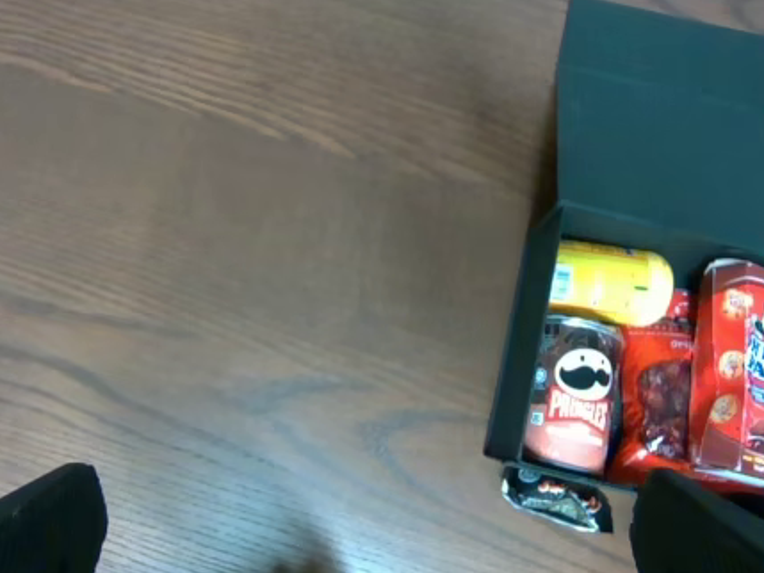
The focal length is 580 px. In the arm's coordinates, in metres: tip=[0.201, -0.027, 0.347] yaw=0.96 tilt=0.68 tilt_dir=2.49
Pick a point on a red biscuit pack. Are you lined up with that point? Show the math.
Red biscuit pack: pixel (754, 315)
Where the gripper would land if lowered vertically: (344, 436)
Offset right in the picture ≈ 0.272 m
Offset up in the picture ≈ 0.083 m
Picture right, in the arm's axes = (cos(yaw), sin(yaw)) = (cos(0.96), sin(0.96)) = (0.574, 0.819)
Picture up, in the arm's axes = (-sin(yaw), cos(yaw)) = (-0.819, 0.574)
Move = offset right × picture right + offset up × picture up = 0.272 × (0.574, 0.819) + 0.083 × (-0.819, 0.574) = (0.088, 0.270) m
Goal = tip + move = (0.201, -0.027) + (0.088, 0.270) = (0.289, 0.243) m
Distance to move = √(0.088² + 0.270²) = 0.284 m
Lined up (within 0.02 m)? 0.284 ≥ 0.02, so no
